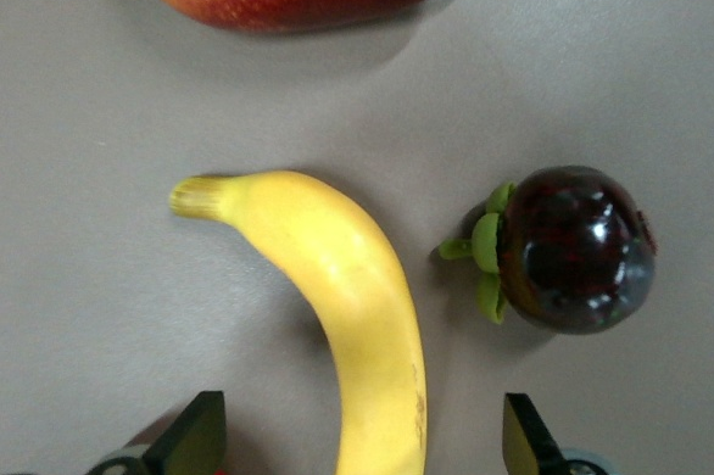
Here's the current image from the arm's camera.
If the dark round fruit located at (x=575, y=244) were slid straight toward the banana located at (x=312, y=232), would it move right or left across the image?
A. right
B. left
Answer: B
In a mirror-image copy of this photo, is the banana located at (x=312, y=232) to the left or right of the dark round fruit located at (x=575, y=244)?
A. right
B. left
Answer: A
